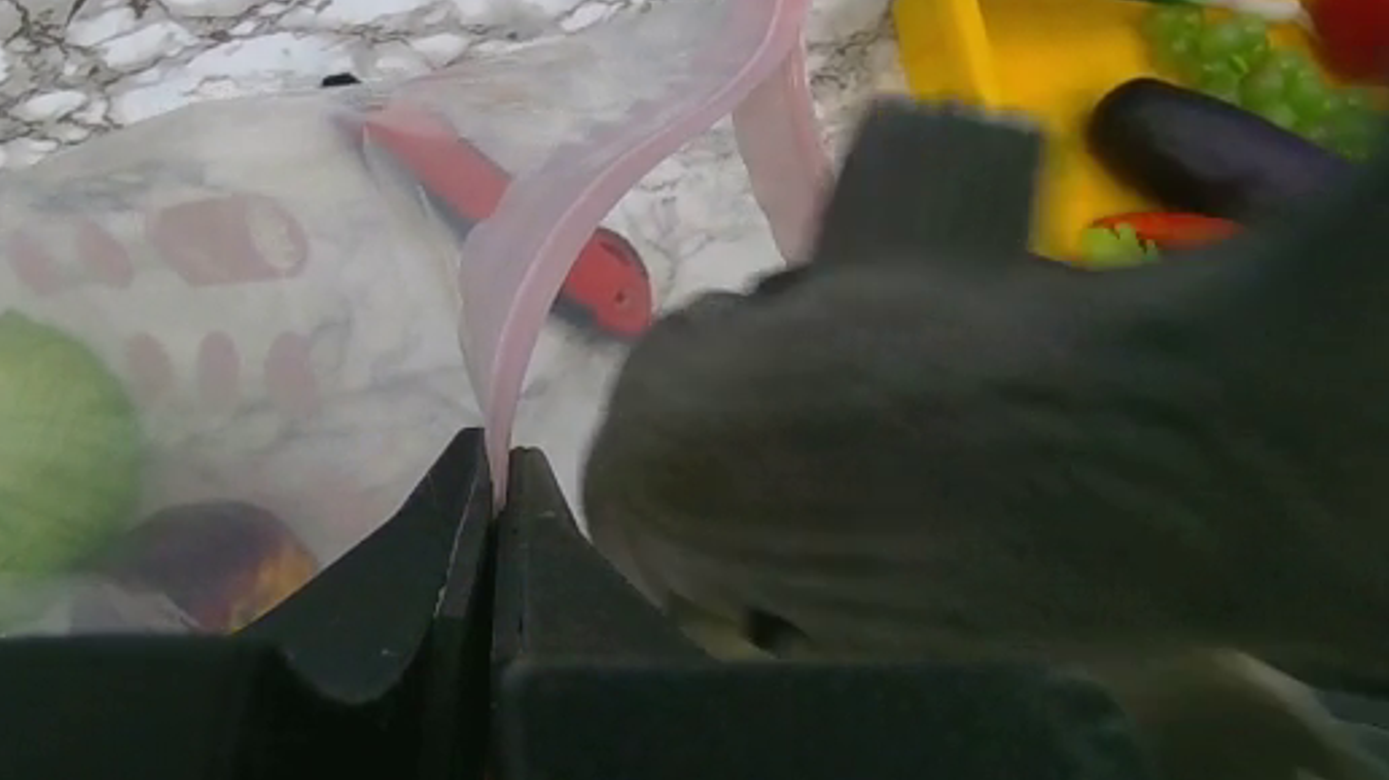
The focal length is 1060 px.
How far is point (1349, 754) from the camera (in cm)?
11.9
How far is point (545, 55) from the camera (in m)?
0.445
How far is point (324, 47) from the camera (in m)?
0.427
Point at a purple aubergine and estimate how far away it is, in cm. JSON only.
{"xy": [1174, 143], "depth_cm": 48.2}
